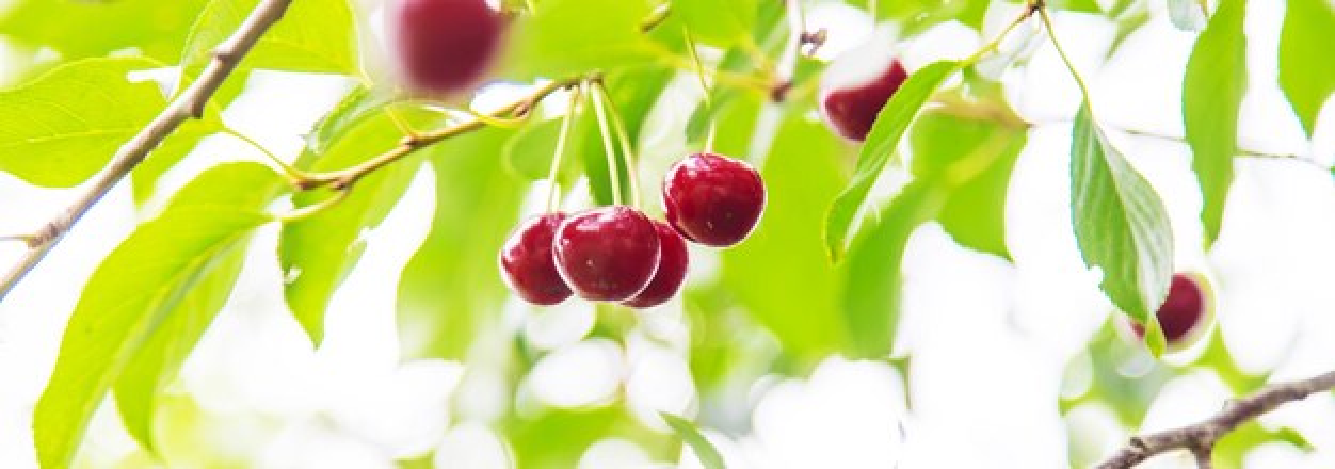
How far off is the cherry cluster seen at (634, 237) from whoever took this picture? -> About 19.1 inches
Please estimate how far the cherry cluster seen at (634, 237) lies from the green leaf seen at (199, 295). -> About 4.7 inches
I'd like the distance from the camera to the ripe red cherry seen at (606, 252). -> About 18.9 inches
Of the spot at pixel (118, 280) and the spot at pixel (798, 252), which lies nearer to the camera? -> The spot at pixel (118, 280)
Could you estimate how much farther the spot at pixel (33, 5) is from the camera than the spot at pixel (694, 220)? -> About 5.0 inches
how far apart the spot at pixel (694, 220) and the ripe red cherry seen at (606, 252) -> About 1.0 inches
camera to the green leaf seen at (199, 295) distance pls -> About 21.8 inches
